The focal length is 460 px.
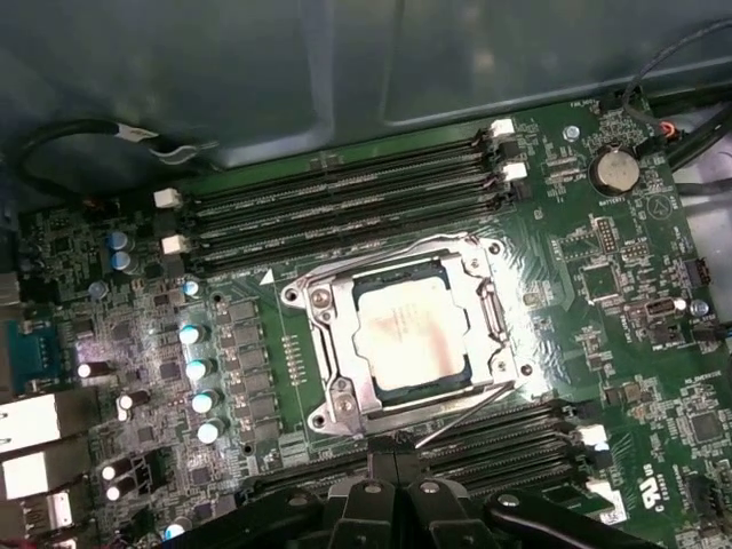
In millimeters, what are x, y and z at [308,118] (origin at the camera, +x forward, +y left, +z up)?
(185, 23, 66)

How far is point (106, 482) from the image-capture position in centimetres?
18.7

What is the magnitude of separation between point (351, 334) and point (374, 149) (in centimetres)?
8.6

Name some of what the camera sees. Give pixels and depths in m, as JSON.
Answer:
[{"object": "cpu", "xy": [408, 334], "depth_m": 0.193}]

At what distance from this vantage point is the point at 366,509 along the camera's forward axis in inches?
3.82

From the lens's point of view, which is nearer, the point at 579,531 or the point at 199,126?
the point at 579,531

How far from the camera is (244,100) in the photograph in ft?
0.532

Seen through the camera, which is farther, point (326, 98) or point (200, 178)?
point (200, 178)

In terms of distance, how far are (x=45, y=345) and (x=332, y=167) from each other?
0.144m

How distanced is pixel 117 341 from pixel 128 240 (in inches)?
1.73

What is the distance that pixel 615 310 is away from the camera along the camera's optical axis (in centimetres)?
20.7

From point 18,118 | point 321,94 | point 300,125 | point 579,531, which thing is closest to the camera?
point 579,531

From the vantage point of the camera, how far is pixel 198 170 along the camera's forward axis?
0.204 m

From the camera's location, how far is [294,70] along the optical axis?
0.151m

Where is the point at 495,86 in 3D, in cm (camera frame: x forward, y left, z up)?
(19.3, -5.6, 8.2)

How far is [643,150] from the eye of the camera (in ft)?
0.696

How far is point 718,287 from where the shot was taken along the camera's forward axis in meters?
0.225

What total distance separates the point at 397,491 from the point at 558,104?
0.638 feet
